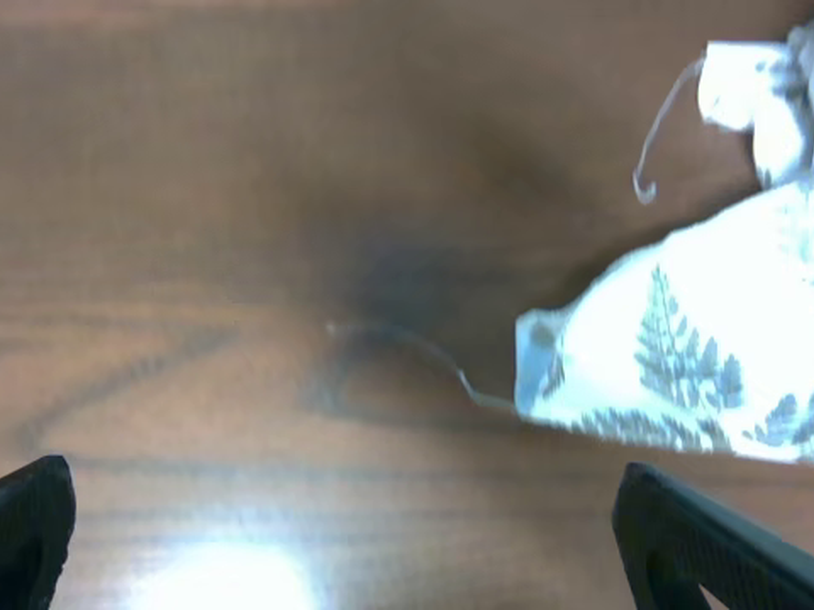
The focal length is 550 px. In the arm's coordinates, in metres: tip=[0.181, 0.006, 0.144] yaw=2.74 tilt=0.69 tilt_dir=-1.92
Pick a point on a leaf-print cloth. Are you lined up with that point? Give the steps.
Leaf-print cloth: pixel (714, 353)
Going straight down, the gripper lands at: (358, 471)
Gap right in the picture ≈ 0.151 m
Gap up in the picture ≈ 0.050 m
Picture right, in the arm's axes = (cos(yaw), sin(yaw)) = (cos(2.74), sin(2.74)) = (-0.920, 0.391)
Picture up, in the arm's axes = (-sin(yaw), cos(yaw)) = (-0.391, -0.920)
Move = gap right × picture right + gap up × picture up = 0.151 × (-0.920, 0.391) + 0.050 × (-0.391, -0.920) = (-0.158, 0.013) m
New position = tip + move = (0.181, 0.006) + (-0.158, 0.013) = (0.023, 0.019) m
Distance to move = √((-0.158)² + 0.013²) = 0.159 m
Lined up (within 0.02 m)? 0.159 ≥ 0.02, so no
